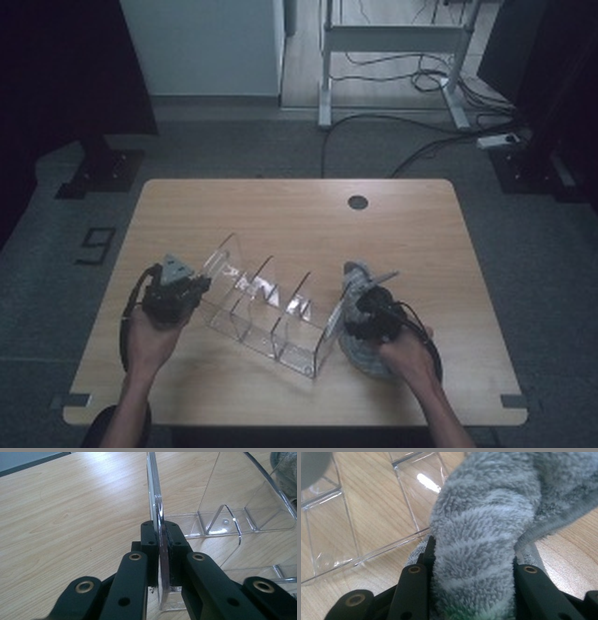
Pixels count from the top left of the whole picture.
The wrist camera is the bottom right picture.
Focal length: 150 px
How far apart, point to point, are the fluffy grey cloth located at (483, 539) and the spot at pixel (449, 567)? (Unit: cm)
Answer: 2.0 cm
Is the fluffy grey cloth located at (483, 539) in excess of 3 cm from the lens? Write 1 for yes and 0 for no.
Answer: 1
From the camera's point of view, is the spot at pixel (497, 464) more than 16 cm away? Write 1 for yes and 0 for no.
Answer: 0
